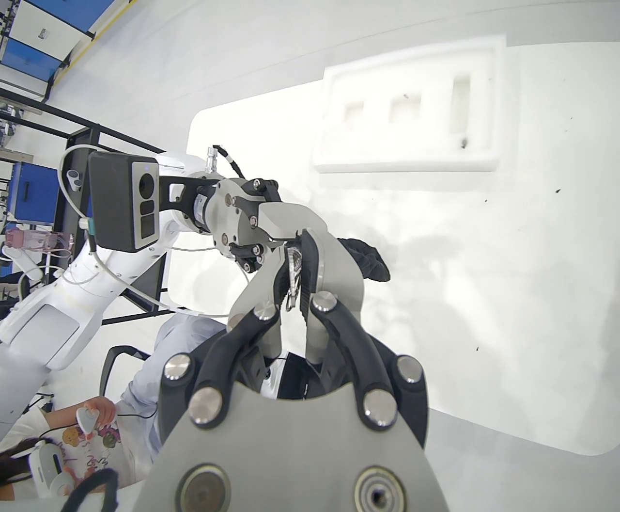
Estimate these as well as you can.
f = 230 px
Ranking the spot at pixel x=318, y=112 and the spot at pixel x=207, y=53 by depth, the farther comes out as the spot at pixel x=207, y=53.
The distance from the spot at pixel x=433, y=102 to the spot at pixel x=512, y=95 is 12.3 cm.
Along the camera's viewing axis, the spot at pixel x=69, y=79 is 353.4 cm out.
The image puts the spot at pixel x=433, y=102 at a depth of 36.4 cm.
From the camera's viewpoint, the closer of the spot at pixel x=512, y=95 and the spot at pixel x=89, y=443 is the spot at pixel x=512, y=95.
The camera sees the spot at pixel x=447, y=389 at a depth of 35.5 cm.
